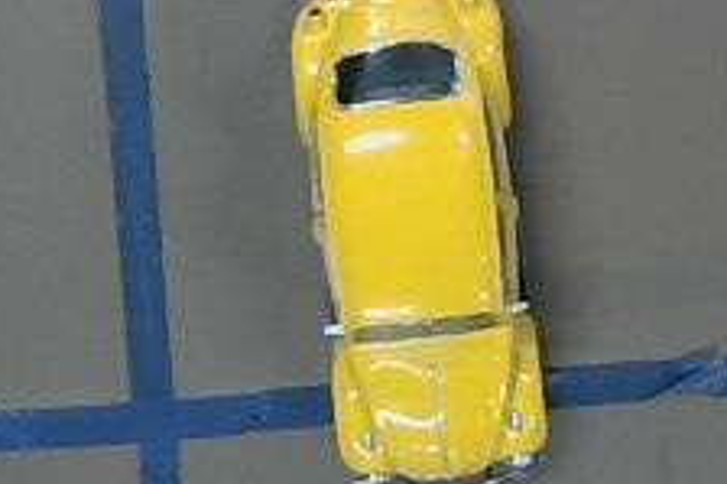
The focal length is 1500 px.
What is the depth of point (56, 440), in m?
0.36
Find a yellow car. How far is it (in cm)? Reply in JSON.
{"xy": [394, 43], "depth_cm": 32.3}
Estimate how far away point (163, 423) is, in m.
0.36
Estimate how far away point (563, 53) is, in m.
0.35
